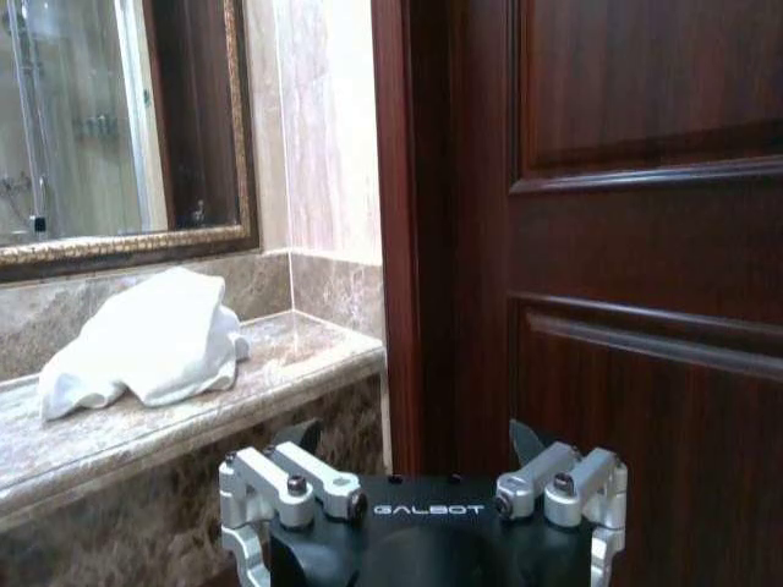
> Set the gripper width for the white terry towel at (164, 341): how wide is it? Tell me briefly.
0.165m, roughly.
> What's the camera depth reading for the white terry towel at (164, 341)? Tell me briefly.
Roughly 0.577m.
